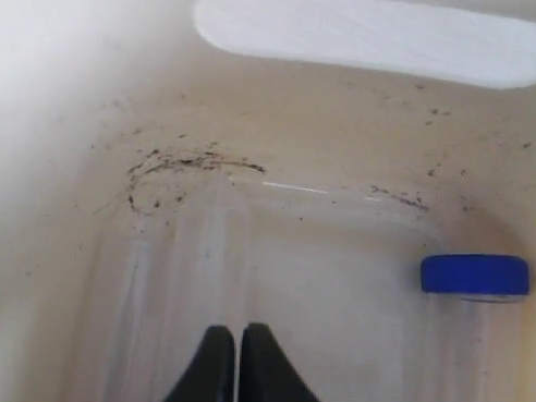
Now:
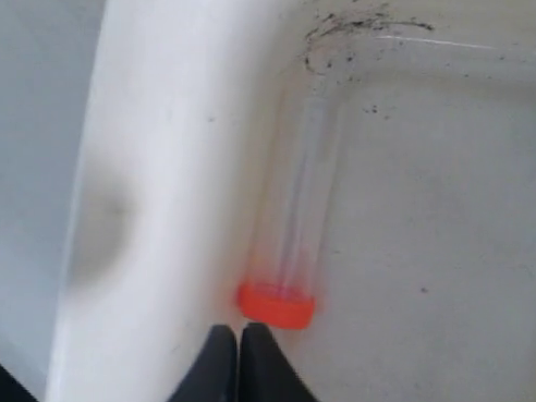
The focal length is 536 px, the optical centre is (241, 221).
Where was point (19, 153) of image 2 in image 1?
out of view
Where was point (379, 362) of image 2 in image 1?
out of view
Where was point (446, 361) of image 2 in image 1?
out of view
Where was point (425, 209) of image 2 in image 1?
hidden
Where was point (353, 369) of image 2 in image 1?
out of view
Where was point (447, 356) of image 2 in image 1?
out of view
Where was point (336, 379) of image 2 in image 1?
out of view
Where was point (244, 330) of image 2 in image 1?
on the gripper
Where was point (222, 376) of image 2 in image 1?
on the gripper
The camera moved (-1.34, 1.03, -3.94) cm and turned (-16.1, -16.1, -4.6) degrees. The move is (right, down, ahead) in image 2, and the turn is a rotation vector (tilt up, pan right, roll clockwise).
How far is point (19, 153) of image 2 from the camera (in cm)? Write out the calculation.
Same point in image 1: out of view, so can't triangulate
Depth ≈ 31.2 cm
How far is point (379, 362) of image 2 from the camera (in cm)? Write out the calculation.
Same point in image 1: out of view, so can't triangulate
Depth ≈ 25.2 cm
